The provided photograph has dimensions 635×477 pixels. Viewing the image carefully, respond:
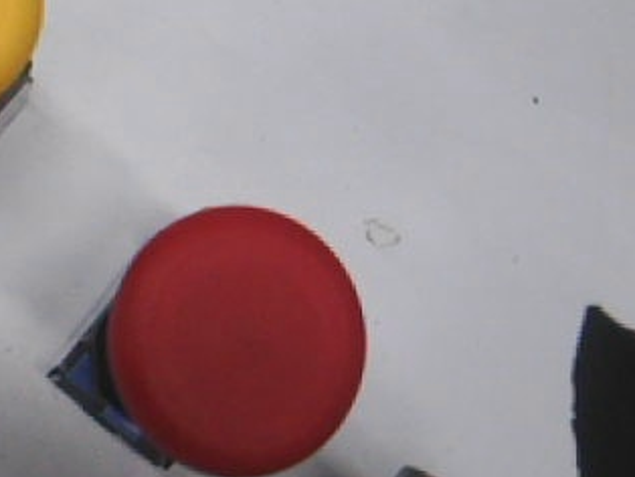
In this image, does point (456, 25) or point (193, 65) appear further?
point (456, 25)

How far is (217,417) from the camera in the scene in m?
0.140

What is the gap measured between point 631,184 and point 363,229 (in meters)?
0.075

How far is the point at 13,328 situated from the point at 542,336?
12.4 centimetres

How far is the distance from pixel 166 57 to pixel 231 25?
18mm

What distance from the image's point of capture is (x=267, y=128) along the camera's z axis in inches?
8.95

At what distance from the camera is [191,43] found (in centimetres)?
22.4

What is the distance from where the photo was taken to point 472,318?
9.39 inches

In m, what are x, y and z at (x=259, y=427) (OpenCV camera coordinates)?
(-0.008, 0.027, 0.142)

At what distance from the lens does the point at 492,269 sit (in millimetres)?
242

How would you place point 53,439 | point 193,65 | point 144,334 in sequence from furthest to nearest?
point 193,65, point 53,439, point 144,334

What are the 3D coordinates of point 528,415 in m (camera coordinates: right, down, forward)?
(0.048, 0.041, 0.240)

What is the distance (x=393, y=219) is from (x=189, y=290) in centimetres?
10.1

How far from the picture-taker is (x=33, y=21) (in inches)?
5.48

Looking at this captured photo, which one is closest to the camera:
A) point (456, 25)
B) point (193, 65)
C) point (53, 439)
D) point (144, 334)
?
point (144, 334)

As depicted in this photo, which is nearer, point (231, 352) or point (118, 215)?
point (231, 352)

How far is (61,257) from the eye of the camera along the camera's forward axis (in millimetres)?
207

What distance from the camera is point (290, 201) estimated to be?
0.227m

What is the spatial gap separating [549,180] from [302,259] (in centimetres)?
12.1

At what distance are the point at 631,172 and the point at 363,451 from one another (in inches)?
3.97

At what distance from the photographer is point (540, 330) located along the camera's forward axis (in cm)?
24.5

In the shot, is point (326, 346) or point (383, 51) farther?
point (383, 51)

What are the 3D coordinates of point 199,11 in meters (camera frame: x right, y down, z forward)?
(-0.027, -0.053, 0.225)
